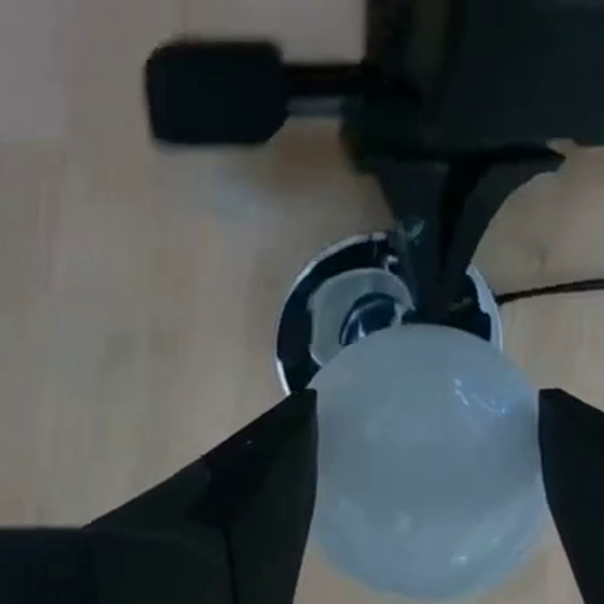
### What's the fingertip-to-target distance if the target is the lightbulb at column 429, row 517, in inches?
Around 0.8 in

